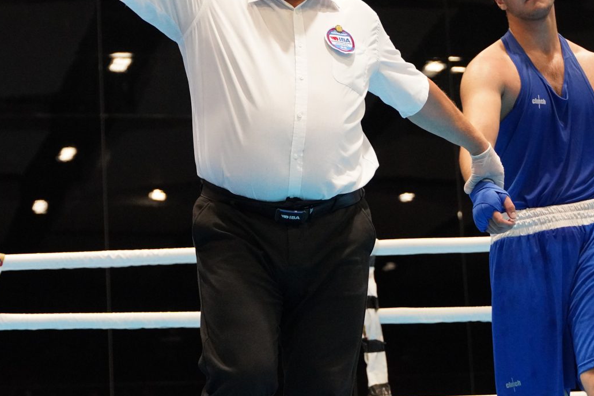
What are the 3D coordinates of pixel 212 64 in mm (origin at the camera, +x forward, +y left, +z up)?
(2840, 180, 285)

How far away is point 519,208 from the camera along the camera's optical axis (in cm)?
343

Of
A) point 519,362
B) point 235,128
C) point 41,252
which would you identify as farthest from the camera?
point 41,252

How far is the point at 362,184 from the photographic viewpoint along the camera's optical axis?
2.89 metres

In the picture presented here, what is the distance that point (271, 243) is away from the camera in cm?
277

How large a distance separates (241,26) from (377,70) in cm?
38

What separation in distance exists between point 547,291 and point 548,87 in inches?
20.6

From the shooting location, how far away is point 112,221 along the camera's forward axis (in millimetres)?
7830

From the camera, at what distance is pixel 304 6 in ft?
9.64

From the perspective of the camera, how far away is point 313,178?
9.15 feet

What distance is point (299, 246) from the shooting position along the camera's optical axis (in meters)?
2.78

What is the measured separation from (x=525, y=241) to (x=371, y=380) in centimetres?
65

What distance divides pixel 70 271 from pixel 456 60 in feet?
9.03

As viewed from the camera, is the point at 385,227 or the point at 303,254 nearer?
the point at 303,254

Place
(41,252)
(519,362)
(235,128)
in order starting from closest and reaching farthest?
(235,128) < (519,362) < (41,252)

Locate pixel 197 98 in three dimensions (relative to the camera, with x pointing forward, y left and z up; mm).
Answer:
(2896, 218, 217)

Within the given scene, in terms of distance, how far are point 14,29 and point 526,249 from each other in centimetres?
510

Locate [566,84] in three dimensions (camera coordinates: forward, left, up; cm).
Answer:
(347, -69, 29)

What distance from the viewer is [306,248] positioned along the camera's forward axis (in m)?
2.79

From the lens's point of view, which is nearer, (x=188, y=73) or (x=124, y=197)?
(x=188, y=73)

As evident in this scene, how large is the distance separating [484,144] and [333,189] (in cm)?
54

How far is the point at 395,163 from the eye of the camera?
8335 mm
